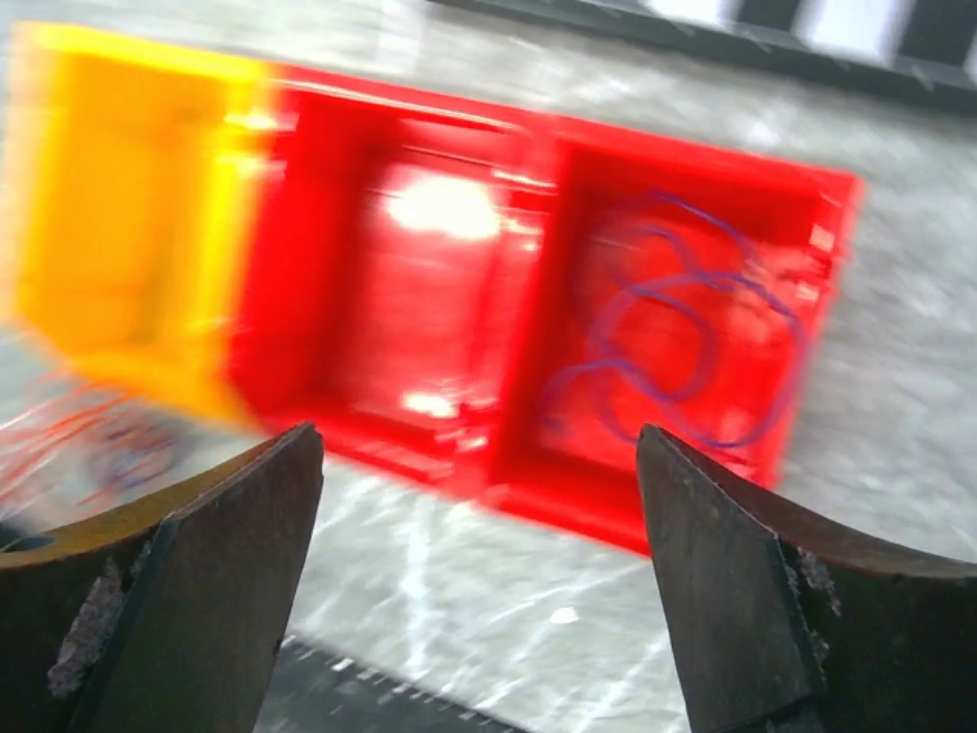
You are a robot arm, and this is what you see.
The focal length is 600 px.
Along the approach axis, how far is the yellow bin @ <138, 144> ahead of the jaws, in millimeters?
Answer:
Roughly 223 mm
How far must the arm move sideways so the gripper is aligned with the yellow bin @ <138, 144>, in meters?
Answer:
0.199 m left
